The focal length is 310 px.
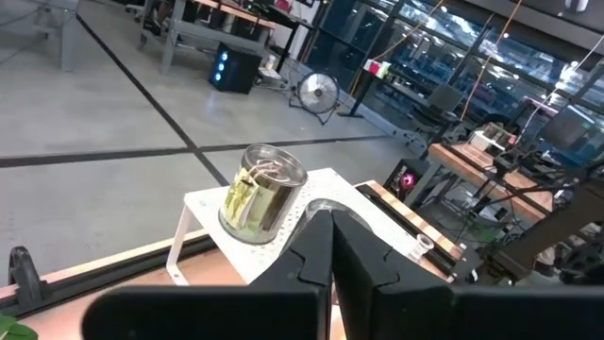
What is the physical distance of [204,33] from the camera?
368.6 cm

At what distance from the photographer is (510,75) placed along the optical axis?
3996mm

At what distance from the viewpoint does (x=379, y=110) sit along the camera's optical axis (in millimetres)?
5222

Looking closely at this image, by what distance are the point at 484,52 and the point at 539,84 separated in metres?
0.797

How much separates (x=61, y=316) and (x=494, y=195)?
2.179 m

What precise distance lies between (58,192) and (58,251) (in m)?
0.406

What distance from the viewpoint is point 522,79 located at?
393.0 centimetres

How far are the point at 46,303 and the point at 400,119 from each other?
5.190 metres

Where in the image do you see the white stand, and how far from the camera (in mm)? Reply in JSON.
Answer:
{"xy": [204, 212], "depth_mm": 362}

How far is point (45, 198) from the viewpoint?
142.6 centimetres

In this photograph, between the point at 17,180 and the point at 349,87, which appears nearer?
the point at 17,180

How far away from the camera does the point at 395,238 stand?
1.676ft

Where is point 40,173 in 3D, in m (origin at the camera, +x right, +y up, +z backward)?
(-1.348, 0.000, -1.542)

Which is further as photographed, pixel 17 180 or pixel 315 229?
pixel 17 180

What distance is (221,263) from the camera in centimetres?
50.2

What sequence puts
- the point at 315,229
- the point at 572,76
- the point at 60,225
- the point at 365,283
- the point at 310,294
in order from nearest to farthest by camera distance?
the point at 310,294
the point at 365,283
the point at 315,229
the point at 60,225
the point at 572,76

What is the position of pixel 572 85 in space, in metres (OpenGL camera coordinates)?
(3.257, 1.067, -3.673)

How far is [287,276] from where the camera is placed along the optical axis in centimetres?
6.1
